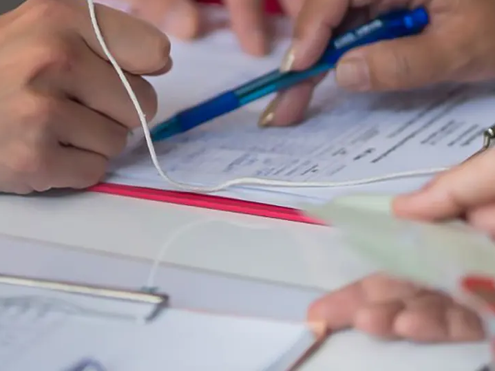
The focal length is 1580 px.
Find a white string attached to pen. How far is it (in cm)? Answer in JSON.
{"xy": [235, 179], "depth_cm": 58.8}
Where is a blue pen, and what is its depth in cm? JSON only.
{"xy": [290, 79], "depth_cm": 65.5}
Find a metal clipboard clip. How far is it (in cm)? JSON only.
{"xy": [52, 296], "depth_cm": 52.2}
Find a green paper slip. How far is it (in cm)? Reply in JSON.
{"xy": [416, 243], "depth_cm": 49.6}
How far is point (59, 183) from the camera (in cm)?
59.1
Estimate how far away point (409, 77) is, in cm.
65.5
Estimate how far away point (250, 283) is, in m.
0.527
